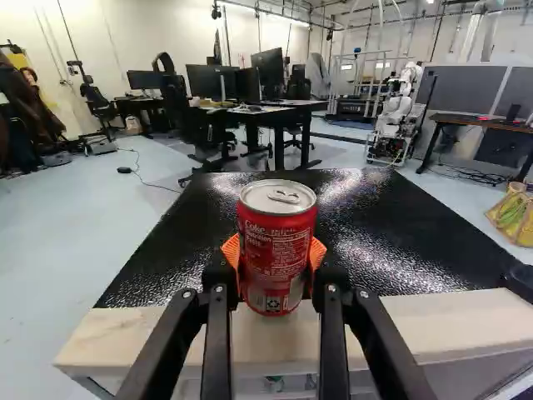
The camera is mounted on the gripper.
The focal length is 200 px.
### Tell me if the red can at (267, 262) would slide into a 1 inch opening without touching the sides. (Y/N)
N

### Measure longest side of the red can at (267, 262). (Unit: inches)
4.3 inches

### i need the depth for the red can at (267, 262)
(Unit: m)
0.134 meters

